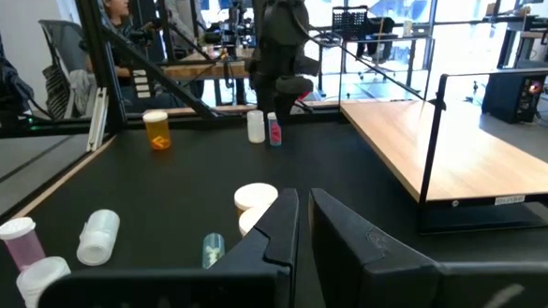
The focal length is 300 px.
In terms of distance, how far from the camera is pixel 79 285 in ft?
0.110

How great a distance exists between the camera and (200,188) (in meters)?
0.481

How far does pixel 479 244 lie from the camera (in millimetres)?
336

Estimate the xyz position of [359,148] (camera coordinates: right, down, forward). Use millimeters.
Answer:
(168, -11, 594)

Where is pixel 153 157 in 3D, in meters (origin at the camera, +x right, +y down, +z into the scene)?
(-0.236, 0.007, 0.599)

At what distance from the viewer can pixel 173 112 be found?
77.8 centimetres

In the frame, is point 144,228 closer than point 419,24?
Yes

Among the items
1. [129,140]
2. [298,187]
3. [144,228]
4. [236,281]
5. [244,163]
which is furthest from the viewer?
[129,140]

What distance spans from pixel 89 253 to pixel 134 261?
0.049 meters

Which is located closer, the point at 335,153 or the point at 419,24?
the point at 335,153

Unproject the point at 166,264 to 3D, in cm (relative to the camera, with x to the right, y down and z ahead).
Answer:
(-11.8, 12.1, 33.4)

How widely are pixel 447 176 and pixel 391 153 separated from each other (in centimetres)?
8.2

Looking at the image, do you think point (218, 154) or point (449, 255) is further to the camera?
point (218, 154)

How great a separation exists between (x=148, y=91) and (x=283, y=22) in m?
0.459

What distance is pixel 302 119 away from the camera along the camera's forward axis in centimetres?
74.4

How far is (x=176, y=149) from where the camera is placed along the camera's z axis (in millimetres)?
634

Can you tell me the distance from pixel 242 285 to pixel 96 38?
735 mm

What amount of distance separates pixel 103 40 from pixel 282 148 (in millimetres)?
432

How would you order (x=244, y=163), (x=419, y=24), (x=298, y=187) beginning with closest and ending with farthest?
1. (x=298, y=187)
2. (x=244, y=163)
3. (x=419, y=24)

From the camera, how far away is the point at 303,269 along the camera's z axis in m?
0.308

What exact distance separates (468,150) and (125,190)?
0.514m

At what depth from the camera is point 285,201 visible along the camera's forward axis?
0.091 meters

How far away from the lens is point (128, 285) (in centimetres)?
3.4
